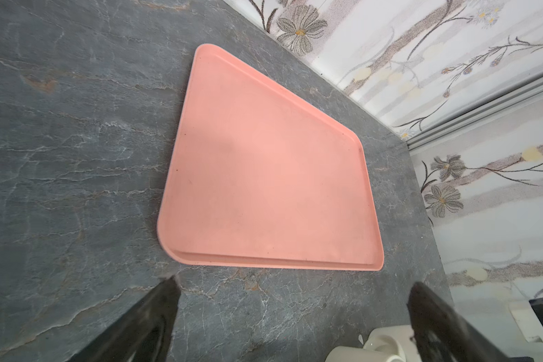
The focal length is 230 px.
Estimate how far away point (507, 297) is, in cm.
58.5
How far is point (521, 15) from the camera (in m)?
0.508
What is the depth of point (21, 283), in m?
0.148
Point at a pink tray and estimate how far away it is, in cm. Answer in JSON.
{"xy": [268, 202], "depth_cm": 30.0}
